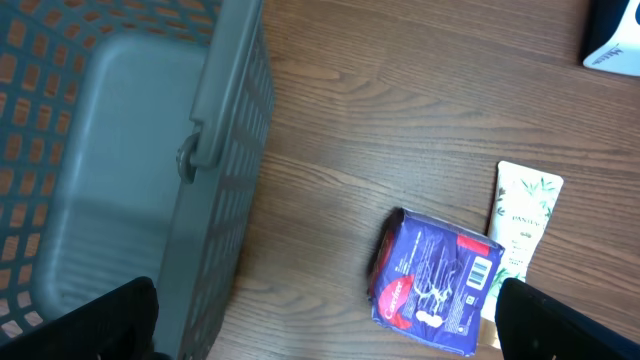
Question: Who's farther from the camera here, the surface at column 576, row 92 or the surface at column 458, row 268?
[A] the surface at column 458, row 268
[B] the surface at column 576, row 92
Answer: B

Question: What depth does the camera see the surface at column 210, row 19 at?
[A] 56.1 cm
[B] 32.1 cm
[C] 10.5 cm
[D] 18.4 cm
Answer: B

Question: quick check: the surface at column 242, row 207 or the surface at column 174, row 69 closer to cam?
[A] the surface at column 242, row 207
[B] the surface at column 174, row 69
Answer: A

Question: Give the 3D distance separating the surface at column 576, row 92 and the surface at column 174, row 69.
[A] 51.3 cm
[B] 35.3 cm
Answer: A

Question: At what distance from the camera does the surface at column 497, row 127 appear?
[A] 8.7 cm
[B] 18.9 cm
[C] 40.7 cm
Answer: C

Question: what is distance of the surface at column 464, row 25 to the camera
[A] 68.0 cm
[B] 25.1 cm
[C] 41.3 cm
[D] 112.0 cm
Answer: C

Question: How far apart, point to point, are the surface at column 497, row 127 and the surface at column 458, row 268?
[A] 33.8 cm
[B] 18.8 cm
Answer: B

